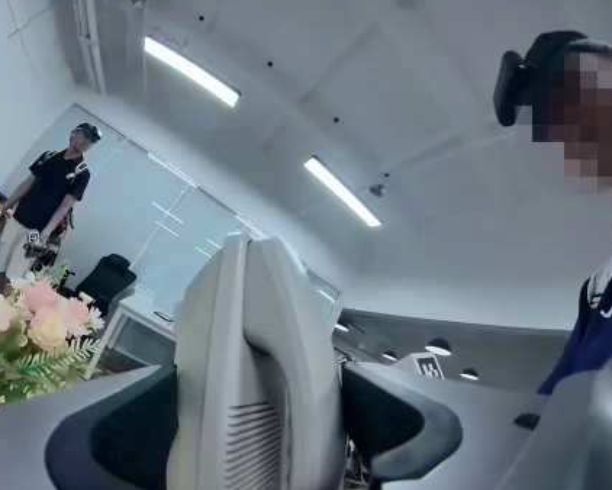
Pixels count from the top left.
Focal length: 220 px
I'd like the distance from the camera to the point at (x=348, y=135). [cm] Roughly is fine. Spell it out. three hundred six centimetres
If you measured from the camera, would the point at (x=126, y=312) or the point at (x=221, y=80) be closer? the point at (x=126, y=312)
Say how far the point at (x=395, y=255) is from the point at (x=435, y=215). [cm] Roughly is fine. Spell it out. one hundred two centimetres
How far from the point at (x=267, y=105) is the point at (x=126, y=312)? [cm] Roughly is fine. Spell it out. three hundred fourteen centimetres
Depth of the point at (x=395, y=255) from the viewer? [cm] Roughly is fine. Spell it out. four hundred twelve centimetres
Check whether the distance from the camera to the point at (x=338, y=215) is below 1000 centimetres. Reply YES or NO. YES
